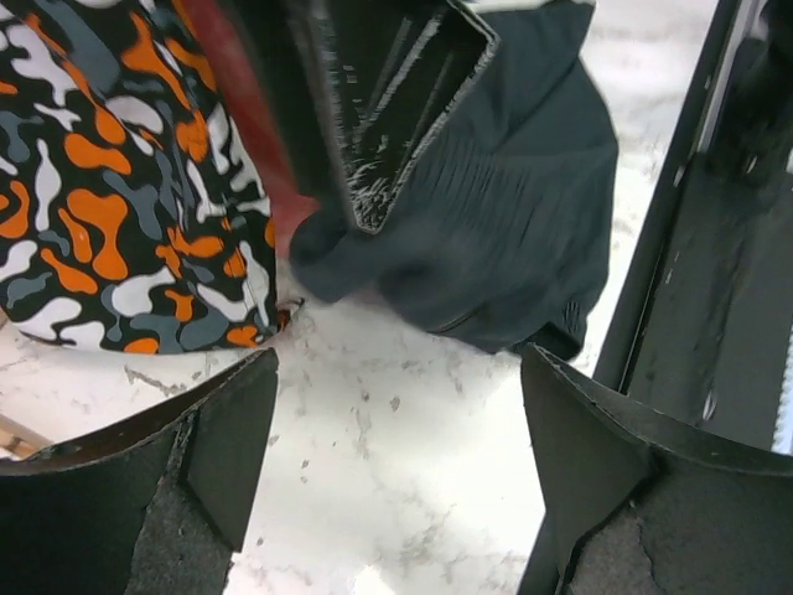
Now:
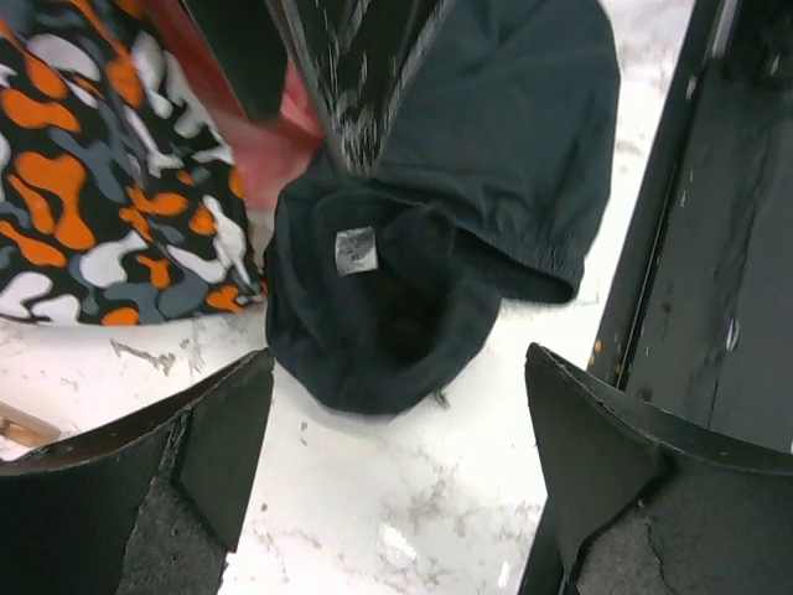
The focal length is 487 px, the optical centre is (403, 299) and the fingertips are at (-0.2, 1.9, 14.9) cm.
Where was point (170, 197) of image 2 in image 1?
[209, 241]
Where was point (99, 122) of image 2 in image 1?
[153, 168]
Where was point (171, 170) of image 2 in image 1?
[216, 217]
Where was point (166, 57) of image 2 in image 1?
[231, 124]
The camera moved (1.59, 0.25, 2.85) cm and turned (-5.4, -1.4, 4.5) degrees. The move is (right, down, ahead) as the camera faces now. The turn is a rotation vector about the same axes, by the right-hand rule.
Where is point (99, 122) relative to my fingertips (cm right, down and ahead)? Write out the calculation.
Match in image 1: (153, 168)
Lens distortion: small
Corrected for the turn = (153, 168) rotated by (5.4, 1.4, -4.5) degrees = (150, 140)
Shift in x = 150 - 99 = 51 px
Pixels from centre = 150 - 403 = -253 px
Depth = (focal length * move right - pixels from centre * move ahead) / shift = (487 * 1.59 - (-253) * 2.85) / 51 = (774.33 - (-721.05)) / 51 = 1495.38 / 51 = 29.3 cm
Right of the camera ~ -18.5 cm
Down from the camera ~ -10.9 cm
From the fingertips = (right, down, depth) - fingertips = (-18.5, -10.9, 29.3) - (-0.2, 1.9, 14.9) = (-18.3, -12.8, 14.4) cm
If I closed now, would that point be between the fingertips? no
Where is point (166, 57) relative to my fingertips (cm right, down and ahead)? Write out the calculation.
Match in image 1: (231, 124)
Lens distortion: small
Corrected for the turn = (231, 124) rotated by (5.4, 1.4, -4.5) degrees = (223, 86)
Shift in x = 223 - 166 = 57 px
Pixels from centre = 223 - 403 = -180 px
Depth = (focal length * move right - pixels from centre * move ahead) / shift = (487 * 1.59 - (-180) * 2.85) / 57 = (774.33 - (-513)) / 57 = 1287.33 / 57 = 22.6 cm
Right of the camera ~ -11.1 cm
Down from the camera ~ -11.4 cm
From the fingertips = (right, down, depth) - fingertips = (-11.1, -11.4, 22.6) - (-0.2, 1.9, 14.9) = (-10.9, -13.3, 7.7) cm
If I closed now, would that point be between the fingertips? no
